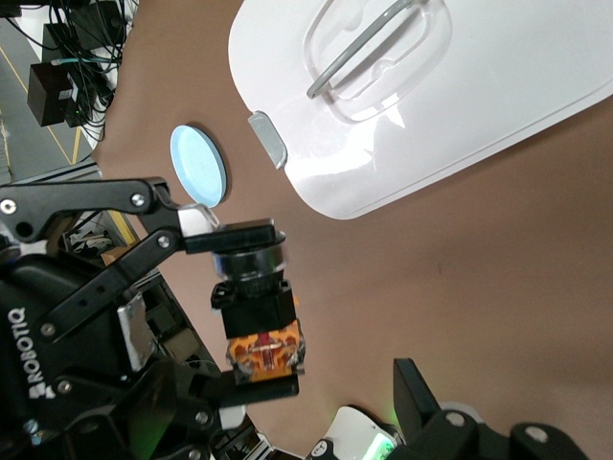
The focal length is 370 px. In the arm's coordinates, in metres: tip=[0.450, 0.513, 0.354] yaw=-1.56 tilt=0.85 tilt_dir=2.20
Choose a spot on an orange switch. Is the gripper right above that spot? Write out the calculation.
Orange switch: pixel (254, 307)
Spot straight below the gripper: (292, 359)
Error right in the picture: about -0.019 m
Error up in the picture: about 0.022 m
Picture right, in the arm's axes = (cos(yaw), sin(yaw)) = (cos(-1.56), sin(-1.56)) = (0.011, -1.000)
Picture up, in the arm's axes = (-sin(yaw), cos(yaw)) = (1.000, 0.011)
Move = error right * picture right + error up * picture up = -0.019 * (0.011, -1.000) + 0.022 * (1.000, 0.011) = (0.022, 0.019) m
Goal = tip + move = (0.450, 0.513) + (0.022, 0.019) = (0.472, 0.532) m
Length of the move = sqrt(0.022^2 + 0.019^2) = 0.029 m
Lined up (within 0.02 m)? 0.029 >= 0.02, so no
